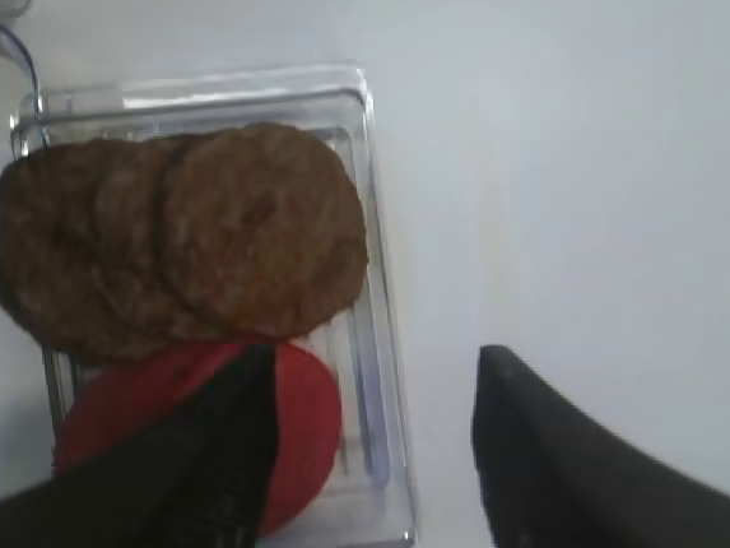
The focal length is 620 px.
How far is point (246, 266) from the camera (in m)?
0.24
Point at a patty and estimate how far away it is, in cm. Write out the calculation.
Pixel: (263, 228)
Endpoints: (256, 125), (267, 334)
Size in the image = sqrt((267 - 256)^2 + (334 - 125)^2) = 209 px
Actual size ≈ 8.2 cm
Depth = focal length * actual size / size in the image = 620 * 8.2 / 209 = 24.3 cm
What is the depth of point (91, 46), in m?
0.28
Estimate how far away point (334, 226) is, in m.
0.26
